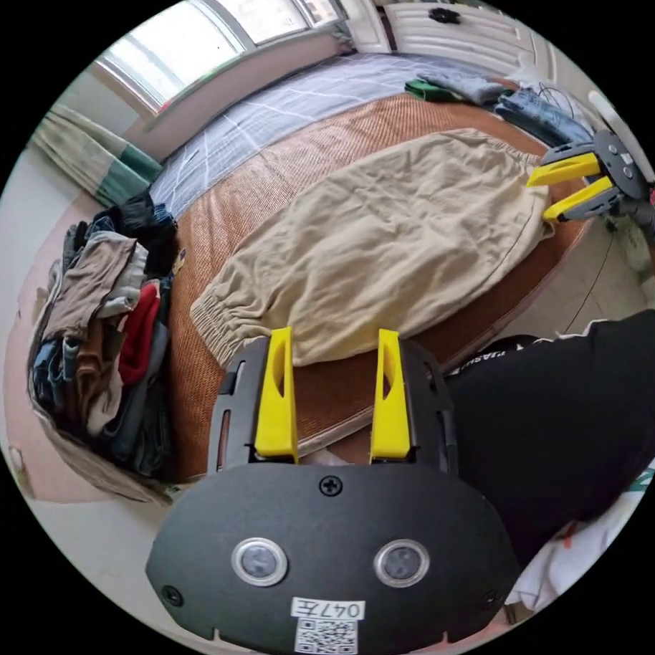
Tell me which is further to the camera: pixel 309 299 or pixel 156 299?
pixel 156 299

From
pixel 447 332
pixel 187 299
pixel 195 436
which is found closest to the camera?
pixel 447 332

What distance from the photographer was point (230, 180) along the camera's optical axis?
0.833 meters

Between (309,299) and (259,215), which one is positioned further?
(259,215)

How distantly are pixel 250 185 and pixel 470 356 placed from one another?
1043 millimetres

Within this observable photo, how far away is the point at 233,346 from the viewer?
0.436 meters

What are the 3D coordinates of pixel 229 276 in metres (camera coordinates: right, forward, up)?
(-0.275, 0.522, 0.144)

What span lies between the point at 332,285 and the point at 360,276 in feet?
0.202

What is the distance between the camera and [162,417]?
0.520 m

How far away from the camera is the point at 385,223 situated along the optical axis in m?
0.439

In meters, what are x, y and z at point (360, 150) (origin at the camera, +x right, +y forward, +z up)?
(0.125, 0.611, 0.697)

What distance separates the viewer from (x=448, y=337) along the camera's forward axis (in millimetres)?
382

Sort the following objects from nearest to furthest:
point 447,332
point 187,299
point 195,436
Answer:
point 447,332
point 195,436
point 187,299

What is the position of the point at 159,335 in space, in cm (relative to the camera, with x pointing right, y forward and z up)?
(-59.4, 56.9, -2.3)

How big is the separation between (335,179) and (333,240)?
0.227 metres

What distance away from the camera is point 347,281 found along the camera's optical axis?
427mm

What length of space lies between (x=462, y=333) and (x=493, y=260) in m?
0.181

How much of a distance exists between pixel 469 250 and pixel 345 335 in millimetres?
331

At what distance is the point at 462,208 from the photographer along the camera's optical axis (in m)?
0.382

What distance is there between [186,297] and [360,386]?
68.8 centimetres

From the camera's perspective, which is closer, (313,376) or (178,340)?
(313,376)

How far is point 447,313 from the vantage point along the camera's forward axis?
1.181ft

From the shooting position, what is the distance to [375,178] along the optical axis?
0.474m
